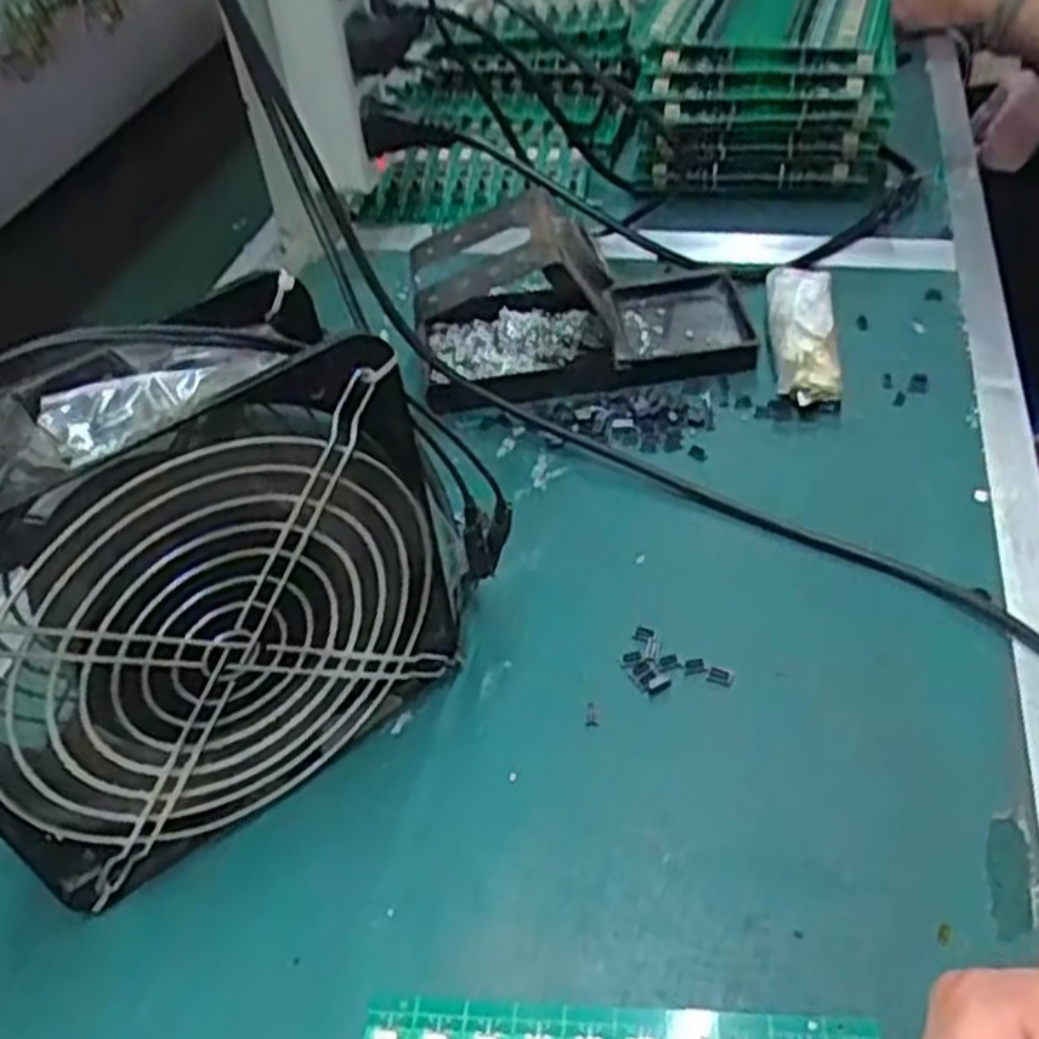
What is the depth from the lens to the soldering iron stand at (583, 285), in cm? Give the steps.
Edges: (414, 323), (732, 279)
True size parallel to the image plane ≈ 15.1 cm
Size in the image = √((732 − 414)² + (323 − 279)²) = 321 px
Focal length ≈ 1010 px
Depth = focal length × true size ÷ size in the image = 1010 × 15.1 ÷ 321 = 47.5 cm
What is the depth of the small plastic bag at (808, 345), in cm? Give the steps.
Edges: (793, 267), (809, 407)
True size parallel to the image plane ≈ 6.6 cm
Size in the image = √((809 − 793)² + (407 − 267)²) = 141 px
Depth = focal length × true size ÷ size in the image = 1010 × 6.6 ÷ 141 = 47.3 cm
